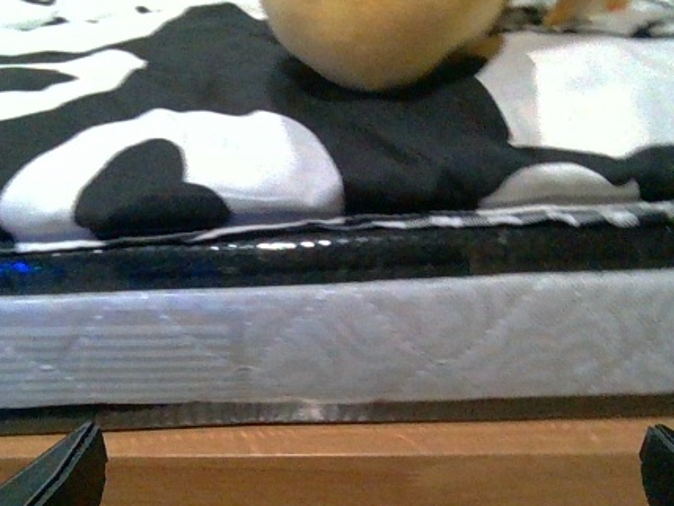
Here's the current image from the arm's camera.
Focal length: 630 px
**Question:** How far away does the spot at [134, 228] sit from the point where this was shot? Report lengths in centimeters. Tell me briefly.
**Answer:** 22 centimetres or so.

**Question:** More than 11 centimetres between the camera and the spot at [413, 337]? (Y/N)
**Answer:** Y

**Question:** The spot at [657, 412] is how far from the camera? Report lengths in centimeters. Answer in a sentence.
**Answer:** That's 25 centimetres.

**Question:** What's the depth of the spot at [552, 286] in this frame? Report lengths in centimeters. Tell me briefly.
**Answer:** Maybe 23 centimetres.

**Question:** For this image, determine the depth of the spot at [118, 420]. Report lengths in centimeters. Answer in a sentence.
**Answer:** I'd say 25 centimetres.

**Question:** Estimate the camera's range to the spot at [357, 203]. Report lengths in centimeters. Tell me briefly.
**Answer:** 22 centimetres, roughly.

**Question:** camera to the spot at [437, 365] distance pls
Report lengths in centimeters. Tell me briefly.
**Answer:** Maybe 24 centimetres.

